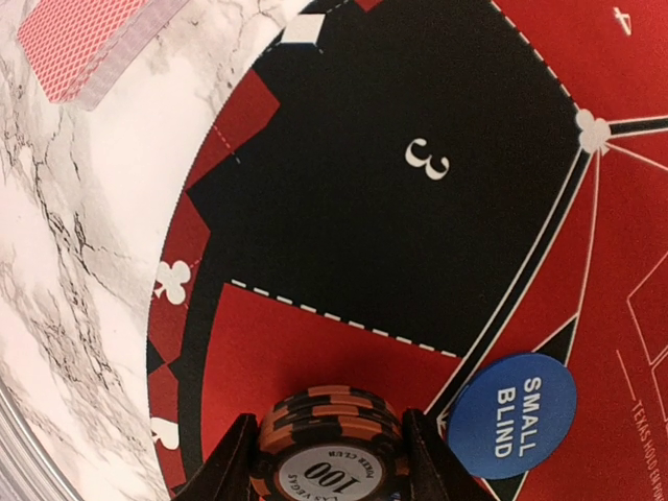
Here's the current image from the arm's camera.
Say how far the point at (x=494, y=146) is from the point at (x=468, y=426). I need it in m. 0.090 m.
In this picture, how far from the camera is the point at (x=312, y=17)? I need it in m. 0.105 m.
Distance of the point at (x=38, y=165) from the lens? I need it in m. 0.119 m.
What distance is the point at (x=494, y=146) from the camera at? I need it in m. 0.101 m.
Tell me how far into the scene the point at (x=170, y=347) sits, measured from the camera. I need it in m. 0.113 m.
